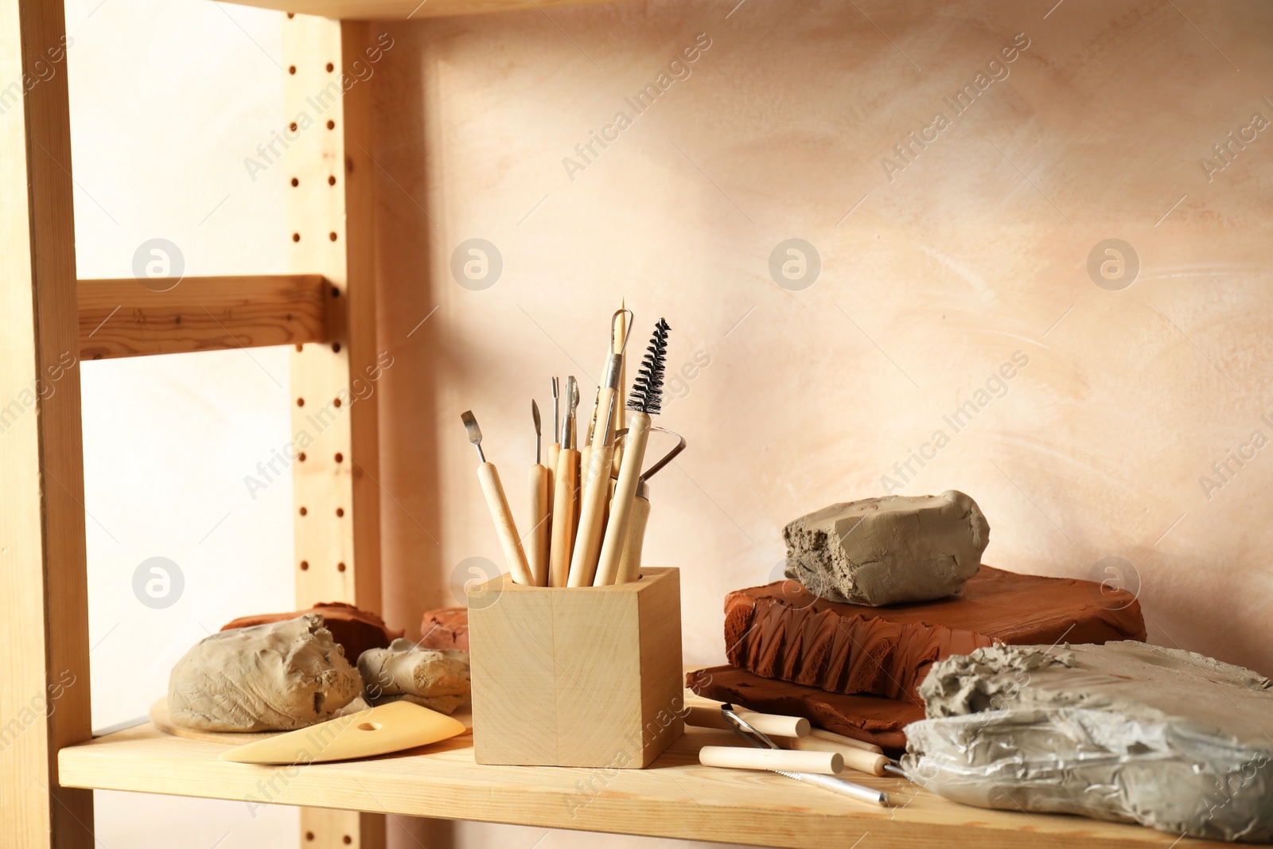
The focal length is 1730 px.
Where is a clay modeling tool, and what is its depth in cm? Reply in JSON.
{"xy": [634, 461], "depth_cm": 84.9}
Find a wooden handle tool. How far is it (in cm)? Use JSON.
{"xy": [564, 494], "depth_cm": 85.9}
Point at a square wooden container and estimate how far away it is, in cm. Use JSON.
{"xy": [576, 671], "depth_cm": 84.8}
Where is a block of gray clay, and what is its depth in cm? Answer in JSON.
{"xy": [888, 549], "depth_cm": 92.4}
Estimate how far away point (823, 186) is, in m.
1.084
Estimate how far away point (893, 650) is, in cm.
89.4
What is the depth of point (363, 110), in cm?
116.9
